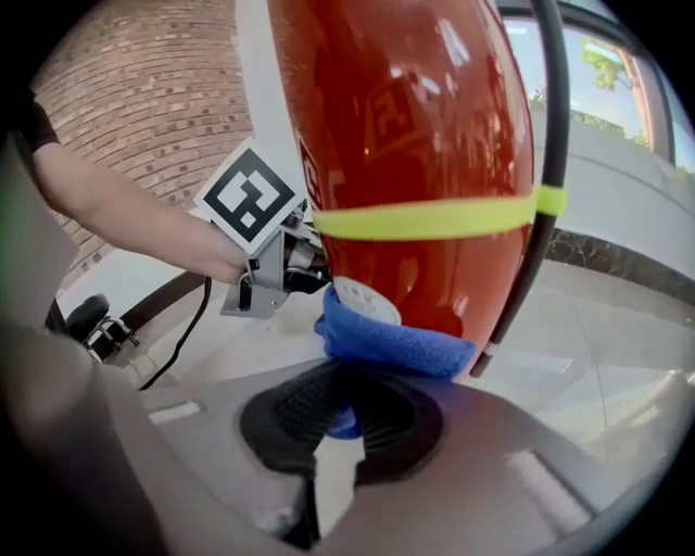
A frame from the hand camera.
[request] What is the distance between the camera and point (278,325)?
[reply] 31.0 centimeters
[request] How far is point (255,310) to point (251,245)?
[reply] 8.5 centimeters
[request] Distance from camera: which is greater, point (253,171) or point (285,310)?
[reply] Point (285,310)
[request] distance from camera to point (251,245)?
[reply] 11.5 centimeters
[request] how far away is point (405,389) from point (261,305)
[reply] 16.0 centimeters
